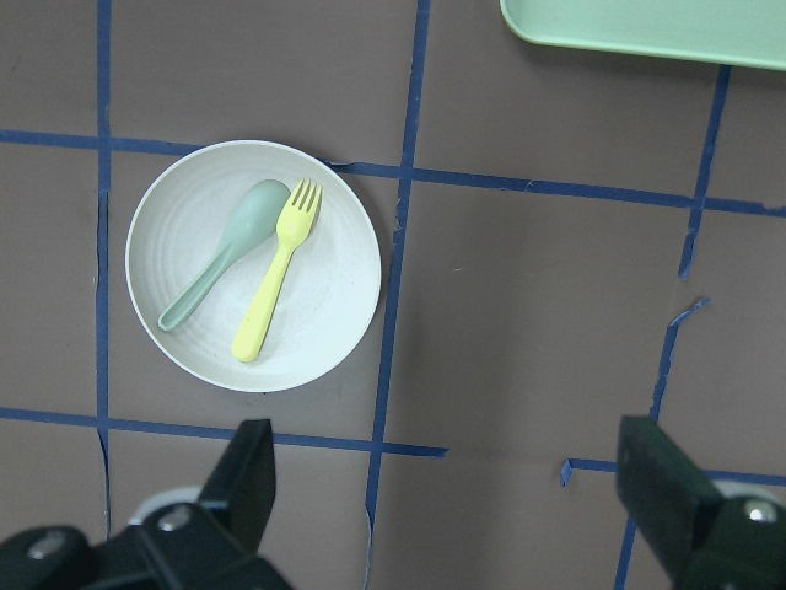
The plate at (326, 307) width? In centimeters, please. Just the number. 19.6
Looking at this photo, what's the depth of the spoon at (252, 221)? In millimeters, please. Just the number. 446
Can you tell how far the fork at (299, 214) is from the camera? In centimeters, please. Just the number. 44.4
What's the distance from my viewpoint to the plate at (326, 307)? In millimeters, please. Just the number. 475
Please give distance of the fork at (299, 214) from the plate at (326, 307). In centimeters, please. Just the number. 8.1
